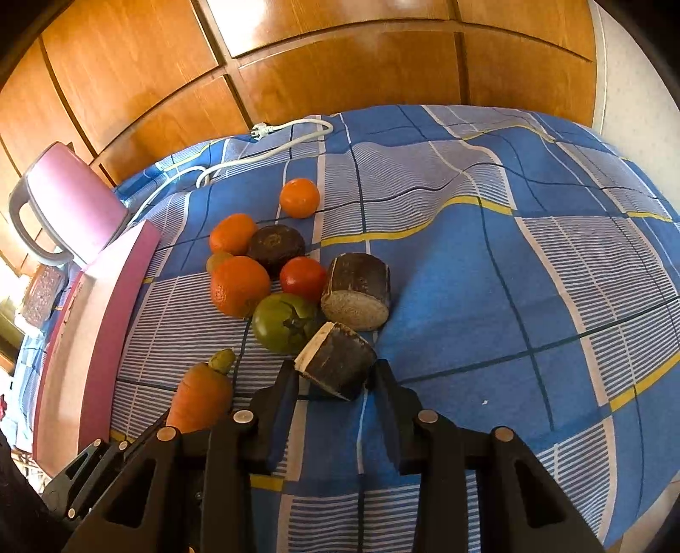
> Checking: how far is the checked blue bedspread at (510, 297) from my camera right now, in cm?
12.7 centimetres.
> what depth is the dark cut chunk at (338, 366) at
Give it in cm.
Close to 10.6 centimetres.
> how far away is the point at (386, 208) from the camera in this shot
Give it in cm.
Looks like 20.1 centimetres.
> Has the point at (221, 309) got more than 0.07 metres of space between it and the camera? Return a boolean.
True
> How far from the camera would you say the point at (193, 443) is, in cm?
Depth: 6.6 centimetres.
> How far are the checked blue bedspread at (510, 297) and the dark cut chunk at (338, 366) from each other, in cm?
About 10.6 centimetres, straight-line.
